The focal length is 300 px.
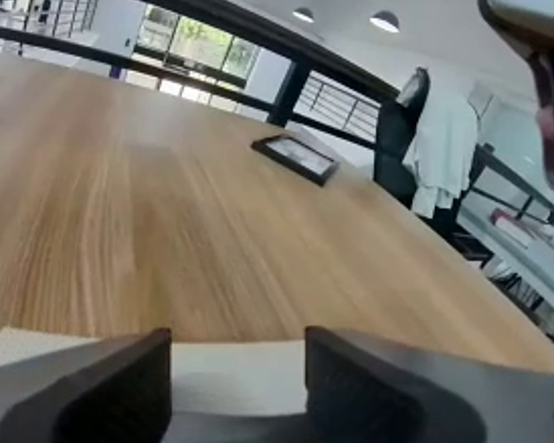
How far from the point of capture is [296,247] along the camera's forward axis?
1.046 ft

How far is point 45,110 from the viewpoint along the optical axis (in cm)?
32.2

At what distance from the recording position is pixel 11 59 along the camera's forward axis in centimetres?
41.8

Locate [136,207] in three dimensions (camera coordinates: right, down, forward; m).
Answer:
(-0.124, -0.011, 0.254)

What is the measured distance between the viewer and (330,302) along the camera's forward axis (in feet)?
0.871

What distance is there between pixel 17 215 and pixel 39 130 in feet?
0.541

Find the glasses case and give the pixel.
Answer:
[298,158]

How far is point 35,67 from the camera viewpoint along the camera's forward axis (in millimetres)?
437

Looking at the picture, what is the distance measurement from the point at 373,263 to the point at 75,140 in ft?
1.238

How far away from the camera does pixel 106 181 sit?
26.3 cm

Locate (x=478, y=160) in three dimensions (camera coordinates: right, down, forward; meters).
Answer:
(1.179, -0.321, 1.625)

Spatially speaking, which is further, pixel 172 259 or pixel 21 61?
pixel 21 61

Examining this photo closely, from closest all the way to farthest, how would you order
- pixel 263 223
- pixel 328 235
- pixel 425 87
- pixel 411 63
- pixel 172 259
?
1. pixel 172 259
2. pixel 263 223
3. pixel 328 235
4. pixel 425 87
5. pixel 411 63

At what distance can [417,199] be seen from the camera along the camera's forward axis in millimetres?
893

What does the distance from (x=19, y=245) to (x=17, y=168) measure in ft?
0.337

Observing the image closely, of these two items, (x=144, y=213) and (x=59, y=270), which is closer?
(x=59, y=270)

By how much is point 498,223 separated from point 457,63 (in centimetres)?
460.6

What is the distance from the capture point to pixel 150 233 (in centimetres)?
23.4
